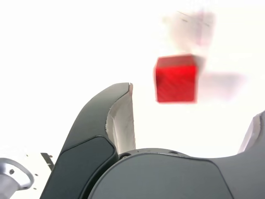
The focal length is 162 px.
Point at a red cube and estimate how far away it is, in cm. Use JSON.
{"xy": [176, 78], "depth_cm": 16.1}
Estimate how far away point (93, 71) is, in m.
0.219
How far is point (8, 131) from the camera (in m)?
0.323
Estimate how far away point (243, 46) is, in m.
0.169
